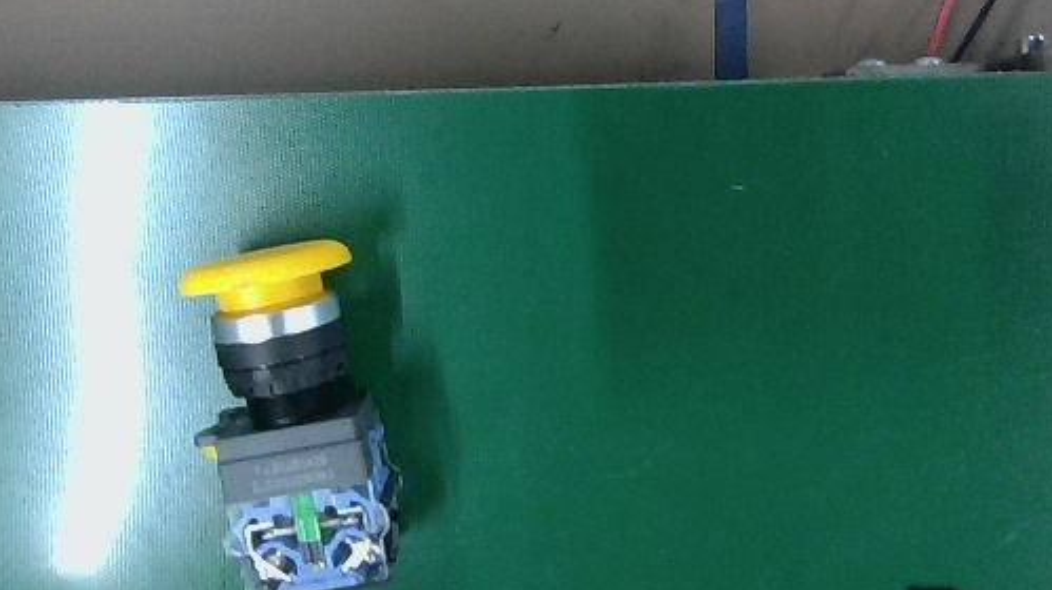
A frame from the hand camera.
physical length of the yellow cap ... 3.5 centimetres.
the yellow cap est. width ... 1.4 centimetres.
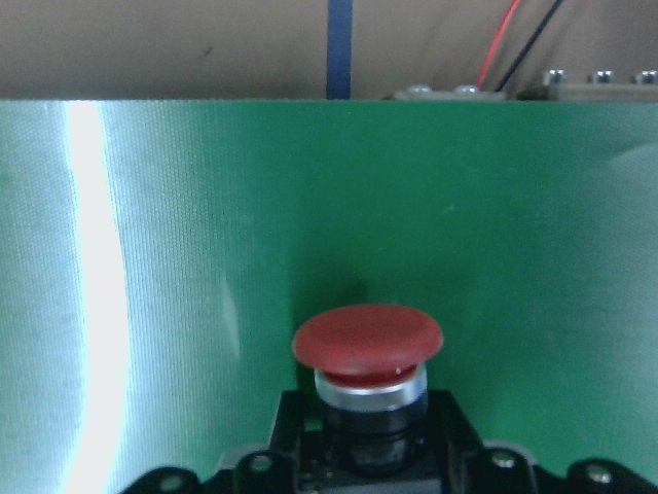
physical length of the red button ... 4.1 centimetres.
